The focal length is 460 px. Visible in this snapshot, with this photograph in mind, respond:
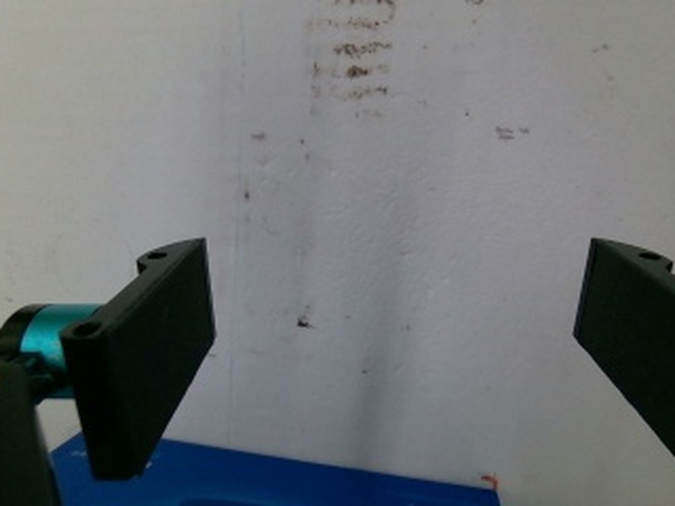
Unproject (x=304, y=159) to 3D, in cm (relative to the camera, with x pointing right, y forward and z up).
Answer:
(-1.7, 24.0, 4.9)

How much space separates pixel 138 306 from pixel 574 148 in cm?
21.6

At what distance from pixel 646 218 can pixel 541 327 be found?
0.074 meters

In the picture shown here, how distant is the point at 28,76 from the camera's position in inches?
10.14

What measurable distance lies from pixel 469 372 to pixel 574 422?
61mm

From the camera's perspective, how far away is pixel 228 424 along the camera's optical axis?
265 millimetres

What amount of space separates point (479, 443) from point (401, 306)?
87mm

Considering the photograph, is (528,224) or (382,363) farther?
(382,363)

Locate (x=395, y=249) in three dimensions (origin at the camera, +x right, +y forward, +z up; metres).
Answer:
(0.030, 0.238, 0.002)

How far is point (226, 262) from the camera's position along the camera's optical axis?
0.253m

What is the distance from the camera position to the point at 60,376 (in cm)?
7.2

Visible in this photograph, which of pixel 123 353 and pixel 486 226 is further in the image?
pixel 486 226

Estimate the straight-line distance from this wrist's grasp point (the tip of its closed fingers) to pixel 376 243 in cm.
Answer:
12.7

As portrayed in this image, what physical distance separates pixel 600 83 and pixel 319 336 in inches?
7.47

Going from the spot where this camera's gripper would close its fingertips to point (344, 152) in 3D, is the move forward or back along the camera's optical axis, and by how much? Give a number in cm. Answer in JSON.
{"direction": "forward", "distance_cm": 12.3}

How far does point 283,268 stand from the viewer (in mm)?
249

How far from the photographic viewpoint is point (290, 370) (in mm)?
255

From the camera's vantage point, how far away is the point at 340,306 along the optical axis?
0.809 feet

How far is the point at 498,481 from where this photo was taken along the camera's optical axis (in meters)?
0.246

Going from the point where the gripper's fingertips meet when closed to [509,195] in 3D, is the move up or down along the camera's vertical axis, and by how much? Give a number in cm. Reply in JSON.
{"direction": "up", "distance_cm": 3.7}

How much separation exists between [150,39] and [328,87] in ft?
0.324

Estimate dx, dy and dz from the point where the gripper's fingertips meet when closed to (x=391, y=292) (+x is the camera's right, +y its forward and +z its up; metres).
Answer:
(0.015, 0.128, -0.013)

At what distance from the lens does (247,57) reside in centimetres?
23.8

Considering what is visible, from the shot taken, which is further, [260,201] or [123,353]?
[260,201]

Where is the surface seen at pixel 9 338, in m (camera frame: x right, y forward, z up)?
(-0.053, 0.075, -0.014)

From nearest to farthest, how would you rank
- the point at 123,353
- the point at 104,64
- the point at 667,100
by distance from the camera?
the point at 123,353 < the point at 667,100 < the point at 104,64

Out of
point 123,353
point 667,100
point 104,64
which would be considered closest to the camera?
point 123,353
